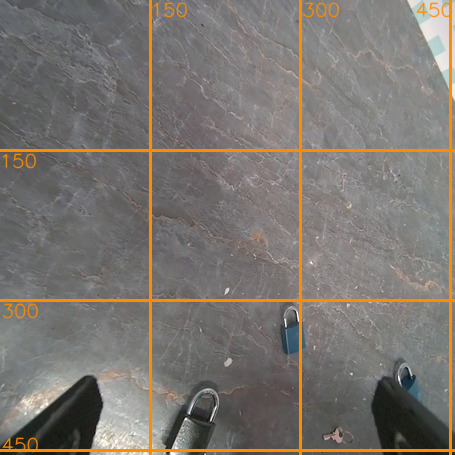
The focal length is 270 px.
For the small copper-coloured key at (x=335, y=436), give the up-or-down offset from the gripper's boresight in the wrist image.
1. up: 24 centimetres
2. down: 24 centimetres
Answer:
2. down: 24 centimetres
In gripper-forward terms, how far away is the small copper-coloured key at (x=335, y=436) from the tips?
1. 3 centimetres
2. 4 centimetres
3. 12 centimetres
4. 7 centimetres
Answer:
3. 12 centimetres
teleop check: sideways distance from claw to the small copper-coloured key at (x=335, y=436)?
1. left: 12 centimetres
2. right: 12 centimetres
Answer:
2. right: 12 centimetres
